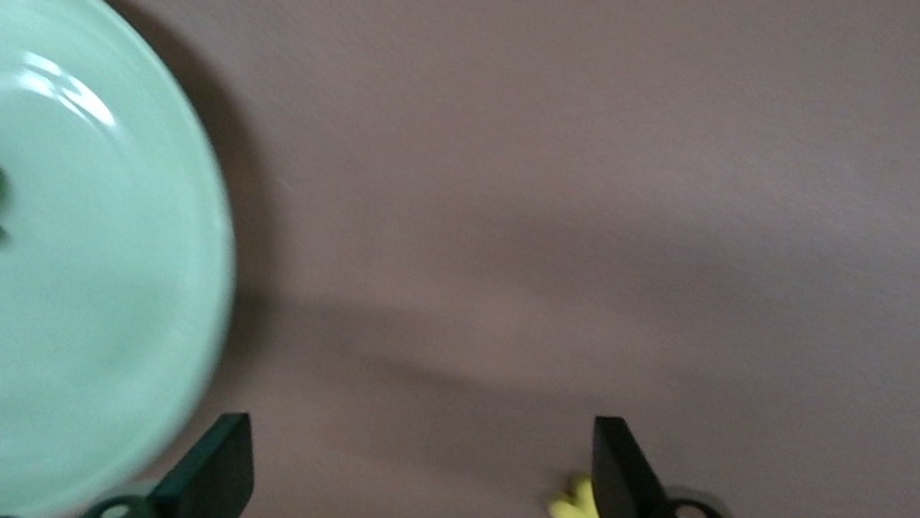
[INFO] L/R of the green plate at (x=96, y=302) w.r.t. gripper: left
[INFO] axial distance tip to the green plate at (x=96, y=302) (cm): 5.5
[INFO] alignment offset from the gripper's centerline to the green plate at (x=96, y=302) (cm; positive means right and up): -12.3, 2.9
